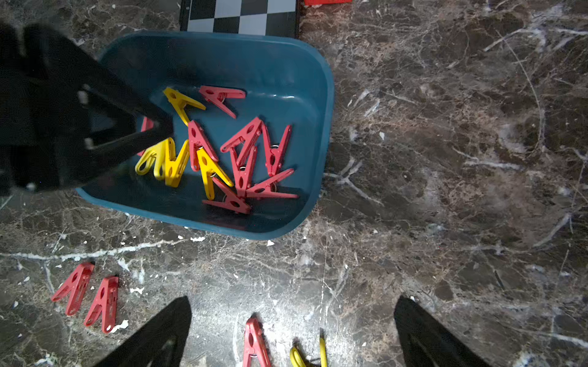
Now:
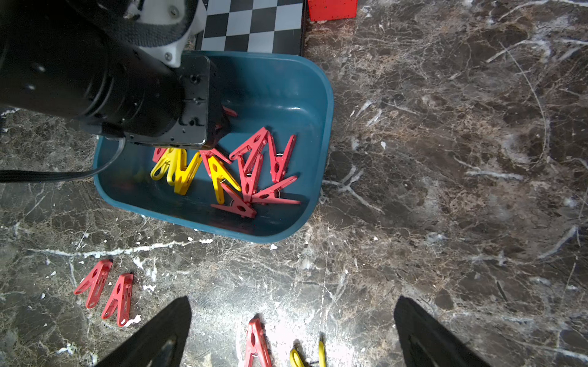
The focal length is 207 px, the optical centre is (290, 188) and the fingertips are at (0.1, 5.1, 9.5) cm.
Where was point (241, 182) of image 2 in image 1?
[234, 176]
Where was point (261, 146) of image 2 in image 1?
[254, 137]
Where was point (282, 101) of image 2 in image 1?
[277, 89]
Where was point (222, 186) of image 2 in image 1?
[213, 180]
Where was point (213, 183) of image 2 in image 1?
[203, 178]
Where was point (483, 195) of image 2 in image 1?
[481, 185]
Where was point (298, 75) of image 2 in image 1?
[293, 60]
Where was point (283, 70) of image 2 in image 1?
[277, 54]
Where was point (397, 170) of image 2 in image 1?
[397, 161]
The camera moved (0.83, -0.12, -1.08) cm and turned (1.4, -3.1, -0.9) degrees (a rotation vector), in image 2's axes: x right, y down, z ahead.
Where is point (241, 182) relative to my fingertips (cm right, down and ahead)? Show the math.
In image 1: (234, 176)
Lens distortion: small
Without the rotation = (234, 176) rotated by (-1.4, 3.1, 0.9) degrees = (246, 180)
Parallax in x = 246 − 241 = 5 px, too small to triangulate
Estimated depth ≈ 24.2 cm
Right of the camera = (x − centre x) × depth / focal length = (241 − 290) × 24.2 / 207 = -5.7 cm
Down from the camera = (y − centre y) × depth / focal length = (182 − 188) × 24.2 / 207 = -0.7 cm
Offset = (right, down, depth) − fingertips = (-5.7, -0.7, 24.2) − (0.1, 5.1, 9.5) = (-5.8, -5.8, 14.7) cm
If I closed now, would that point be between the fingertips? no
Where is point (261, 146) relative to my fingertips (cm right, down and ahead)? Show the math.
In image 1: (254, 137)
Lens distortion: small
Without the rotation = (254, 137) rotated by (-1.4, 3.1, 0.9) degrees = (266, 142)
Parallax in x = 266 − 261 = 5 px, too small to triangulate
Estimated depth ≈ 24.8 cm
Right of the camera ≈ -3.5 cm
Down from the camera ≈ -4.7 cm
Offset = (right, down, depth) − fingertips = (-3.5, -4.7, 24.8) − (0.1, 5.1, 9.5) = (-3.6, -9.8, 15.3) cm
If I closed now, would that point be between the fingertips? no
